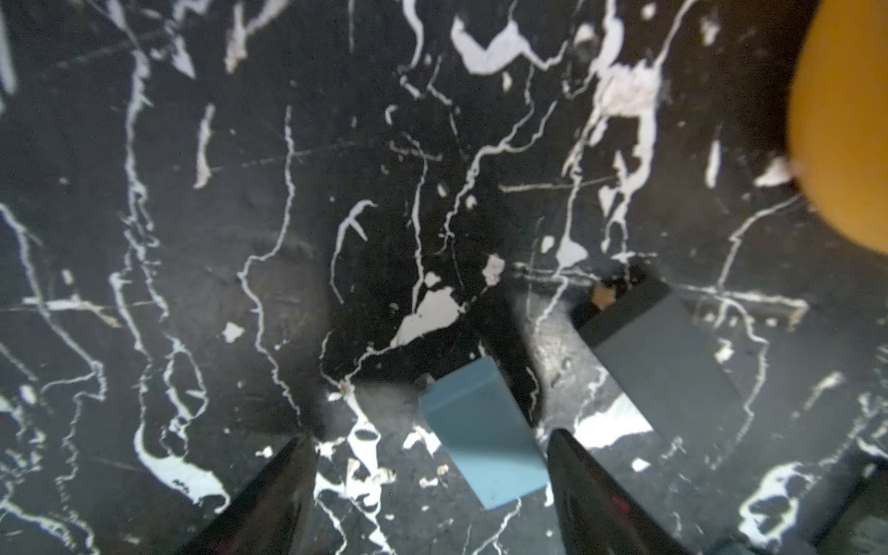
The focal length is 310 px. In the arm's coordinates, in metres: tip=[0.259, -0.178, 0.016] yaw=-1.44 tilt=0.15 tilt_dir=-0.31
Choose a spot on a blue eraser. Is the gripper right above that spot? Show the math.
Blue eraser: pixel (470, 409)
Going straight down, the gripper lands at: (433, 429)
Error right in the picture ≈ 0.009 m
Error up in the picture ≈ 0.016 m
Picture right, in the arm's axes = (cos(yaw), sin(yaw)) = (cos(-1.44), sin(-1.44)) = (0.130, -0.991)
Picture up, in the arm's axes = (-sin(yaw), cos(yaw)) = (0.991, 0.130)
Move = error right × picture right + error up × picture up = 0.009 × (0.130, -0.991) + 0.016 × (0.991, 0.130) = (0.017, -0.007) m
Goal = tip + move = (0.259, -0.178) + (0.017, -0.007) = (0.276, -0.185) m
Length of the move = √(0.017² + (-0.007)²) = 0.018 m
Lined up (within 0.02 m)? 0.018 < 0.02, so yes
